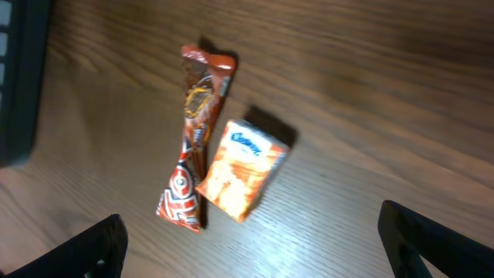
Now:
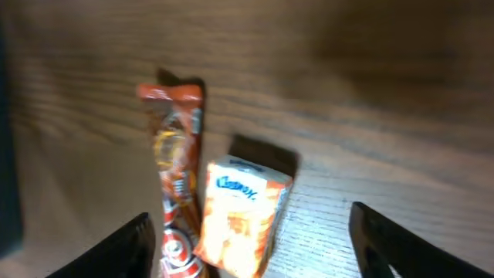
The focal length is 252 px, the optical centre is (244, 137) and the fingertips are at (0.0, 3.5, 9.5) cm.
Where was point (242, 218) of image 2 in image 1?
[244, 167]
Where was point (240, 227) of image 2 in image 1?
[241, 174]
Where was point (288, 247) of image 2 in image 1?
[270, 204]
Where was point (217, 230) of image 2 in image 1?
[221, 173]
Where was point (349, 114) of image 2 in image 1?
[346, 110]
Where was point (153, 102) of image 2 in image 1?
[192, 62]
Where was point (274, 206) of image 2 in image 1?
[271, 164]
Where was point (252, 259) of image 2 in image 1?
[243, 200]
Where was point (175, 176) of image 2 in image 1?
[197, 125]
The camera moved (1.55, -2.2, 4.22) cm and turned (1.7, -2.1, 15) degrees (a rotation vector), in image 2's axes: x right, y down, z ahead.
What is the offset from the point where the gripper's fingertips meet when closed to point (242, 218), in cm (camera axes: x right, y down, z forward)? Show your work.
In image 1: (244, 167)
Lens distortion: small
Corrected for the turn = (244, 167) rotated by (-1.7, 2.1, -15) degrees = (262, 172)
Shift in y = 172 - 218 = -46 px
Pixels from centre = 172 - 137 = 35 px
Depth = (focal length * move down - pixels from centre * move ahead) / shift = (252 * (-2.2) - 35 * 4.22) / (-46) = (-554.4 - 147.7) / (-46) = -702.1 / (-46) = 15.3 cm
Right of the camera = (x - centre x) * depth / focal length = (242 - 244) * 15.3 / 252 = -0.1 cm
Down from the camera = (y - centre y) * depth / focal length = (218 - 137) * 15.3 / 252 = 4.9 cm
From the fingertips = (right, down, depth) - fingertips = (-0.1, 4.9, 15.3) - (0.0, 3.5, 9.5) = (-0.1, 1.4, 5.8) cm
Is that point where the fingertips would close? no
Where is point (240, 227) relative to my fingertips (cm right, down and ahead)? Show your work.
In image 1: (241, 174)
Lens distortion: small
Corrected for the turn = (241, 174) rotated by (-1.7, 2.1, -15) degrees = (261, 180)
Shift in y = 180 - 227 = -47 px
Pixels from centre = 180 - 137 = 43 px
Depth = (focal length * move down - pixels from centre * move ahead) / shift = (252 * (-2.2) - 43 * 4.22) / (-47) = (-554.4 - 181.46) / (-47) = -735.86 / (-47) = 15.7 cm
Right of the camera = (x - centre x) * depth / focal length = (240 - 244) * 15.7 / 252 = -0.2 cm
Down from the camera = (y - centre y) * depth / focal length = (227 - 137) * 15.7 / 252 = 5.6 cm
From the fingertips = (right, down, depth) - fingertips = (-0.2, 5.6, 15.7) - (0.0, 3.5, 9.5) = (-0.2, 2.1, 6.2) cm
Is that point where the fingertips would close? no
